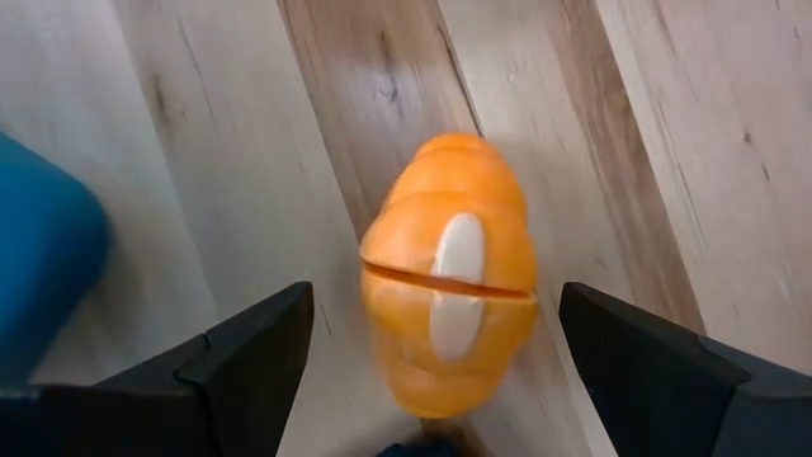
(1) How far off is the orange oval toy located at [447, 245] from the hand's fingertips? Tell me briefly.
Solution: Around 30 millimeters to the orange oval toy located at [447, 245].
